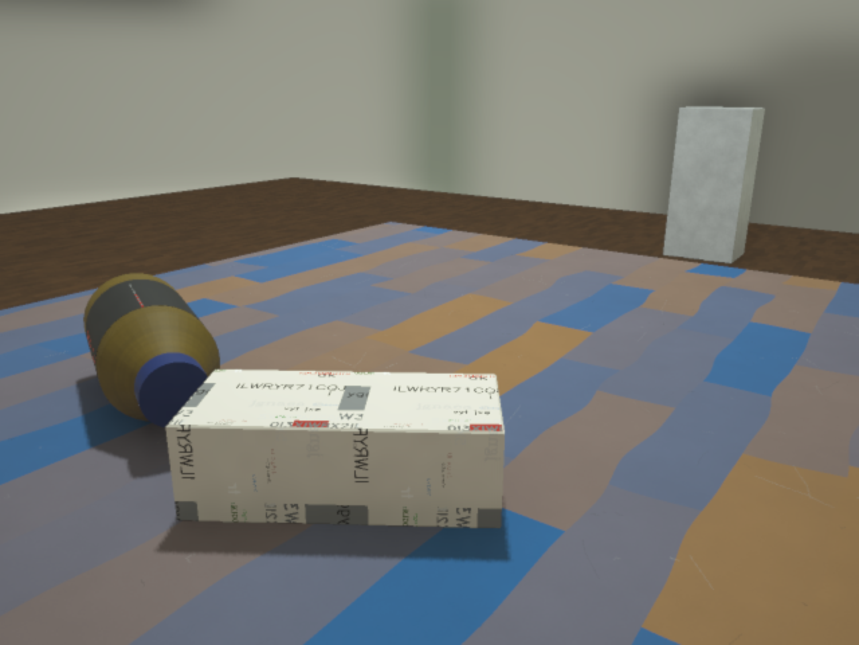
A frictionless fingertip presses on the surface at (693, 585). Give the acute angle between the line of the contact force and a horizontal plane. 90 degrees.
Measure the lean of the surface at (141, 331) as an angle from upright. 54 degrees.
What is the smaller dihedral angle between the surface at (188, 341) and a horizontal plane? 46 degrees.
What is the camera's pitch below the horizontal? 18 degrees.
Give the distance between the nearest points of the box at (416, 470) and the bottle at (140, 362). 0.7 centimetres.
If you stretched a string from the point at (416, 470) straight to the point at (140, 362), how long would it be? 13.8 centimetres.
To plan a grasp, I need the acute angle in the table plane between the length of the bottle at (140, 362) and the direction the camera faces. 29 degrees.
